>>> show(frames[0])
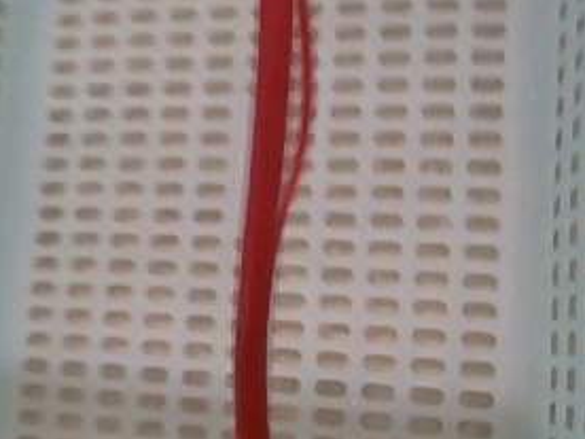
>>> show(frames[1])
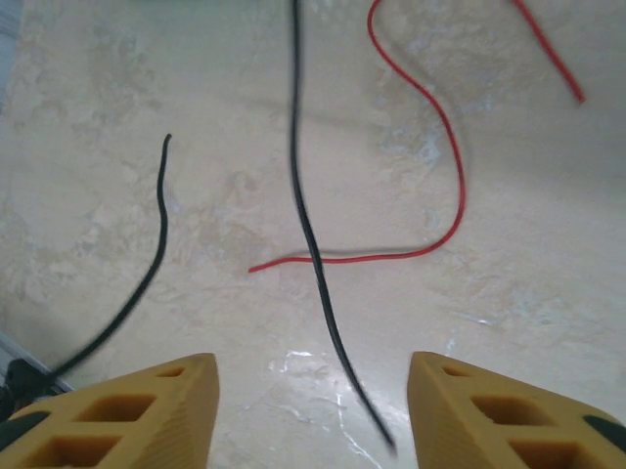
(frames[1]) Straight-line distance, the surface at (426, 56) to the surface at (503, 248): 133 millimeters.
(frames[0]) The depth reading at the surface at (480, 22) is 292 millimeters.
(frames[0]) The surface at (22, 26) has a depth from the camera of 326 millimeters.
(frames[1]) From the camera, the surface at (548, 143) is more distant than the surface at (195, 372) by 139 millimeters.
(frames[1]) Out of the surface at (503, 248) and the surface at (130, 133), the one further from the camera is the surface at (130, 133).
